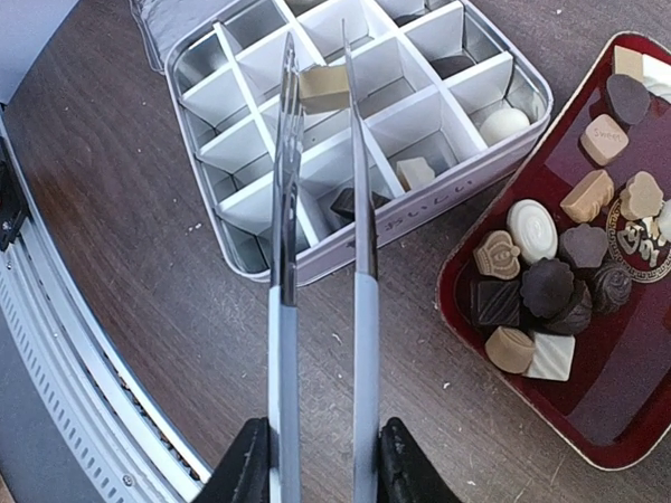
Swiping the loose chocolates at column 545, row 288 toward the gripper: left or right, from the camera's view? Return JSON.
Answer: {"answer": "left"}
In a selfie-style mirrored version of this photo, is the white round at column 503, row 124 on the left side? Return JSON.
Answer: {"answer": "yes"}
